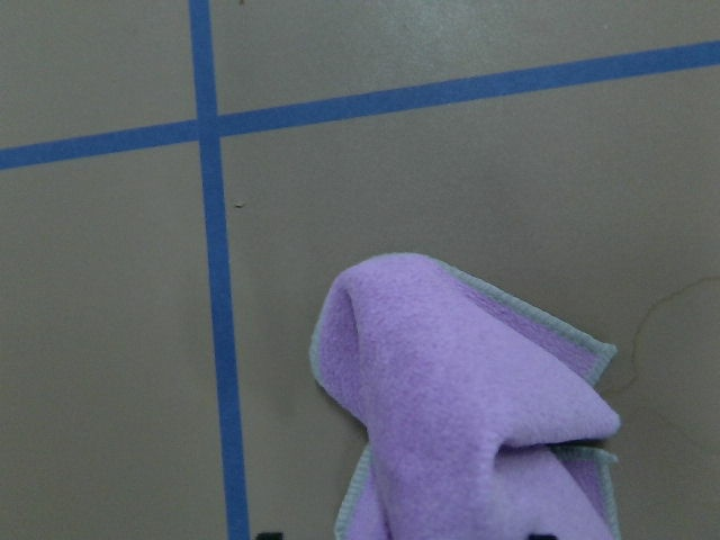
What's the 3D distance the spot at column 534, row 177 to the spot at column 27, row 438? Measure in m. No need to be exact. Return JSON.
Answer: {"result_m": 0.26}
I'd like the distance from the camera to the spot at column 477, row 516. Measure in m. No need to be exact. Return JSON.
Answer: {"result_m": 0.13}
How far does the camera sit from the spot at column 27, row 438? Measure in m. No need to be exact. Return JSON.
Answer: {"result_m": 0.25}
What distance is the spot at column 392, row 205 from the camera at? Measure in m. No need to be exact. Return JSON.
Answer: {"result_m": 0.23}
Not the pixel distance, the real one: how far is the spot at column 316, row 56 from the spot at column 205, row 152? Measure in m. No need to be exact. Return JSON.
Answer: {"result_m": 0.07}
